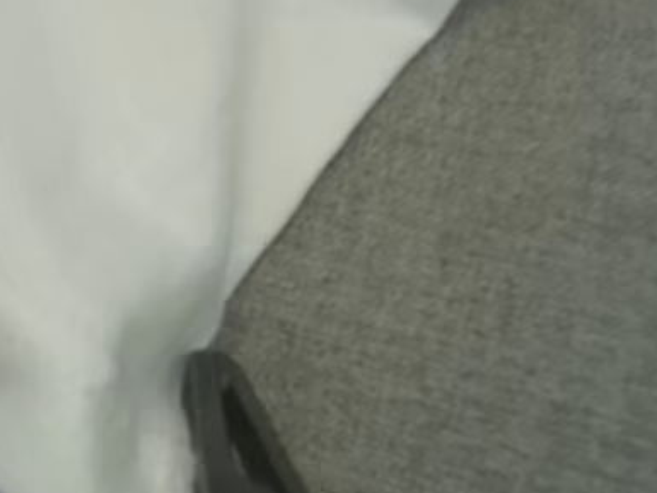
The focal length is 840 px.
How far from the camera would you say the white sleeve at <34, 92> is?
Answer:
It's about 9.7 cm away.
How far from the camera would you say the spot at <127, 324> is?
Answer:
It's about 8.8 cm away.
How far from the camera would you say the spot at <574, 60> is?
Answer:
It's about 12.1 cm away.
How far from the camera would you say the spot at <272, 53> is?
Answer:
It's about 11.7 cm away.
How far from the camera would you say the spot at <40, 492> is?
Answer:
It's about 7.5 cm away.
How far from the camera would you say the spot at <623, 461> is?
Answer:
It's about 10.1 cm away.
